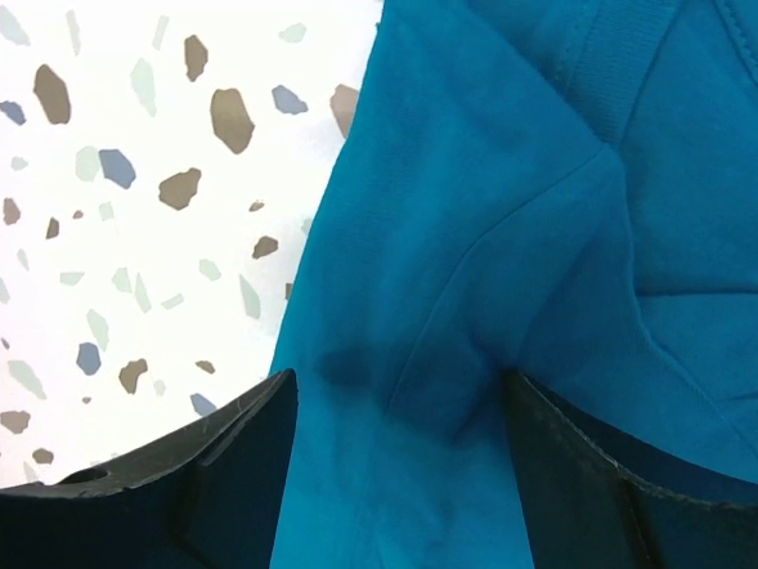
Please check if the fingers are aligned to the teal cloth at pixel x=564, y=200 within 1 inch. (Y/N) N.
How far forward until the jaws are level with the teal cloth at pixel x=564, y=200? Close to 0.8 inches.
